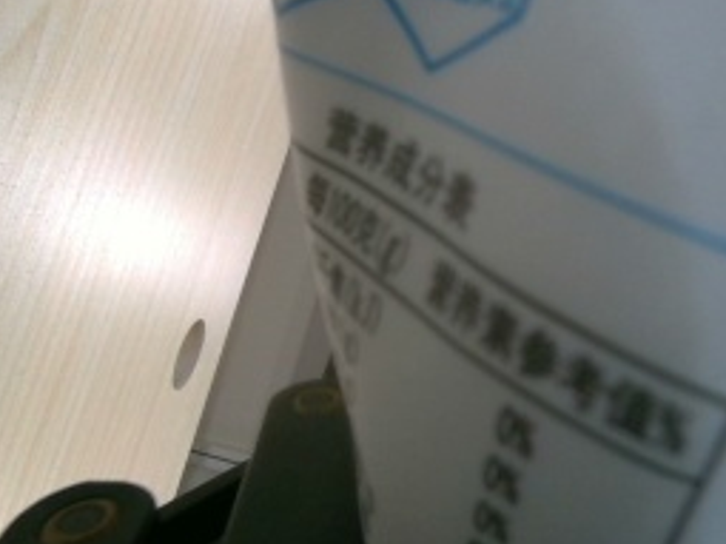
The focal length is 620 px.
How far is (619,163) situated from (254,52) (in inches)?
15.00

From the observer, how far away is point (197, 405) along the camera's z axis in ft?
1.566

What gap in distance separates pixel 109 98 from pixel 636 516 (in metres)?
0.247

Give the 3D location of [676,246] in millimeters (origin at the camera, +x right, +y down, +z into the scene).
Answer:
(24, -2, 45)

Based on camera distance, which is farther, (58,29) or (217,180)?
(217,180)

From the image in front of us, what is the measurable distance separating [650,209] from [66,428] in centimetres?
29.2

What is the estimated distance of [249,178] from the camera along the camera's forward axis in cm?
45.2

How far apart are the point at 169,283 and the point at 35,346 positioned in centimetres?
11.7

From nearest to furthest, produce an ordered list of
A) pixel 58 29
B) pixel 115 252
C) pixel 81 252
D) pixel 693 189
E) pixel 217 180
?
1. pixel 693 189
2. pixel 58 29
3. pixel 81 252
4. pixel 115 252
5. pixel 217 180

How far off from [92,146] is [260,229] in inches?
10.83

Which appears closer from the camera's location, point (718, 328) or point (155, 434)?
point (718, 328)

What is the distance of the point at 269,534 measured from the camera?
0.069m

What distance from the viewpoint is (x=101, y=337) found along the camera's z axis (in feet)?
0.967

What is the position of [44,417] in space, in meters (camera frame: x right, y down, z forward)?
(-0.125, 0.058, 0.266)

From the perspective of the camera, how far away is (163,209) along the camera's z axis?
326 millimetres

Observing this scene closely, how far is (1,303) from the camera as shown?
220 mm

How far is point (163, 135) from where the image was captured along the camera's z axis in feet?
0.997

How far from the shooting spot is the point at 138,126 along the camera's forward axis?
277 mm

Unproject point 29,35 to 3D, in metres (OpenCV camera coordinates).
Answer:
(-0.099, -0.071, 0.198)

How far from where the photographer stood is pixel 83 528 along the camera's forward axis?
7.2 cm

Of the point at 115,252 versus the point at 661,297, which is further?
the point at 115,252

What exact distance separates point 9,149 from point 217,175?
0.188m

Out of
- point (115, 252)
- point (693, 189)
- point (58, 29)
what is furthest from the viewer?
point (115, 252)
